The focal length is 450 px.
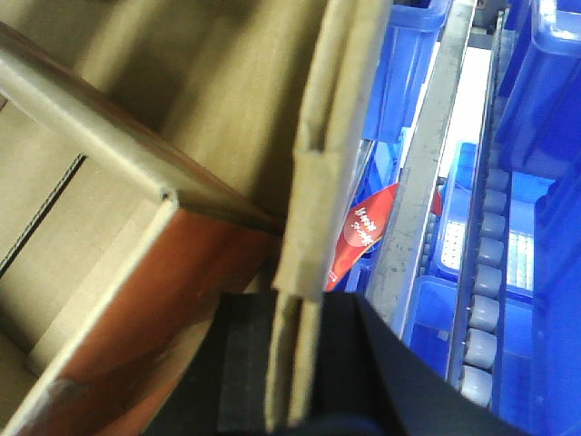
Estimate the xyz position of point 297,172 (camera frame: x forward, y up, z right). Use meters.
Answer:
(0.080, 0.006, 0.001)

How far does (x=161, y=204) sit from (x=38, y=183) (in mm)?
220

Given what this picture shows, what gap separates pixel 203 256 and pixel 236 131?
13.9 centimetres

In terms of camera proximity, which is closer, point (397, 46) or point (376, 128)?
point (397, 46)

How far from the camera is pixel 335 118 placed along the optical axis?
82mm

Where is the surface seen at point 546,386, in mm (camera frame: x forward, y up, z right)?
(351, -143, 199)

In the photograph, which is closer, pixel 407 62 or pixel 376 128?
pixel 407 62

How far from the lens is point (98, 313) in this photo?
104 millimetres

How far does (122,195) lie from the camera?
0.274 m

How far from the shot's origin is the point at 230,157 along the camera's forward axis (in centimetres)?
25.1

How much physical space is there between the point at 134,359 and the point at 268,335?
0.066m

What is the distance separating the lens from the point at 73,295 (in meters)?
0.262

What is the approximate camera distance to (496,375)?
0.378 m

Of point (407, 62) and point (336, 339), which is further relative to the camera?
point (407, 62)

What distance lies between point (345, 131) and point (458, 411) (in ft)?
0.158

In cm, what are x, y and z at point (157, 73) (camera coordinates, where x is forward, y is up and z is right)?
(28.4, 8.2, -8.4)

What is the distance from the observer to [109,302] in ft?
0.340

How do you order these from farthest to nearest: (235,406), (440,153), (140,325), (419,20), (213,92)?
(440,153) → (419,20) → (213,92) → (140,325) → (235,406)

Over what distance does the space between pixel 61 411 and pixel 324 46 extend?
11.0 cm

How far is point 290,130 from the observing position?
0.253 meters

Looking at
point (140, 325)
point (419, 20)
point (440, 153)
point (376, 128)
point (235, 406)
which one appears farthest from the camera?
point (376, 128)

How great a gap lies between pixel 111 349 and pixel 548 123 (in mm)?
464

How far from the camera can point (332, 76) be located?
8.5 centimetres
